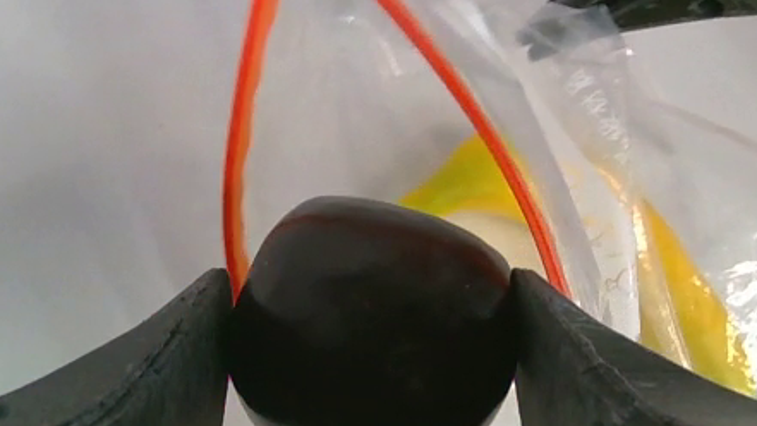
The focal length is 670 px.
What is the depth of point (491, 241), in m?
0.26
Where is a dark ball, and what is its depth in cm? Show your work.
Location: (371, 339)
Endpoints: (244, 288), (503, 394)
Size in the image = sqrt((503 - 244)**2 + (394 - 288)**2) = 280 px
Actual size ~ 5.5 cm
Distance = focal length * actual size / size in the image = 670 * 5.5 / 280 = 13.2 cm
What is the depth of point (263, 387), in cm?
12.9
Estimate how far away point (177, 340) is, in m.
0.10
